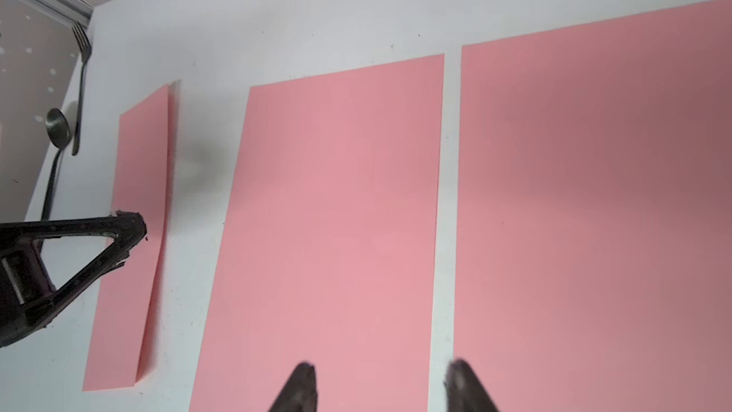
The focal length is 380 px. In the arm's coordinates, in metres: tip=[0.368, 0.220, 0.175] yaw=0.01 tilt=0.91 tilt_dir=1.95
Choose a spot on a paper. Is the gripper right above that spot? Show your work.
Paper: at (325, 268)
Where the gripper would land: (489, 345)
Offset right in the image ≈ -0.121 m
Offset up in the image ≈ 0.048 m
Image right, in the arm's axes = (cos(yaw), sin(yaw)) = (cos(0.01), sin(0.01)) = (1.000, 0.010)
Image up, in the arm's axes = (-sin(yaw), cos(yaw)) = (-0.010, 1.000)
Move = offset right × image right + offset up × image up = -0.121 × (1.000, 0.010) + 0.048 × (-0.010, 1.000) = (-0.121, 0.047) m
Target = tip + move = (0.368, 0.220) + (-0.121, 0.047) = (0.247, 0.267) m
Length of the move = √((-0.121)² + 0.047²) = 0.130 m
Lined up (within 0.02 m)? 0.130 ≥ 0.02, so no
